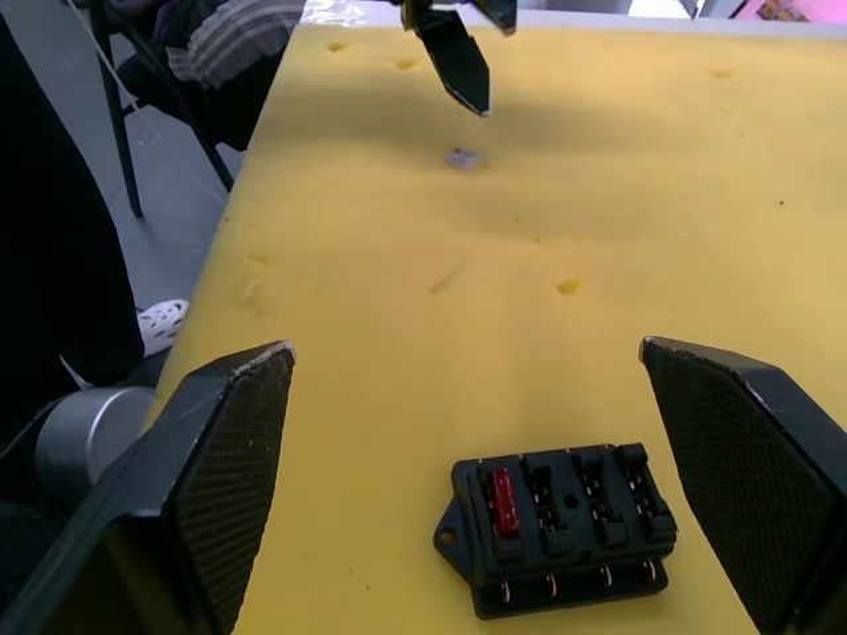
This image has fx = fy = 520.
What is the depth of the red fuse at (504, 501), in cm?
15.8
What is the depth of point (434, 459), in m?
0.193
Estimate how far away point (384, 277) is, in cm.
25.1
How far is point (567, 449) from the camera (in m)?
0.200
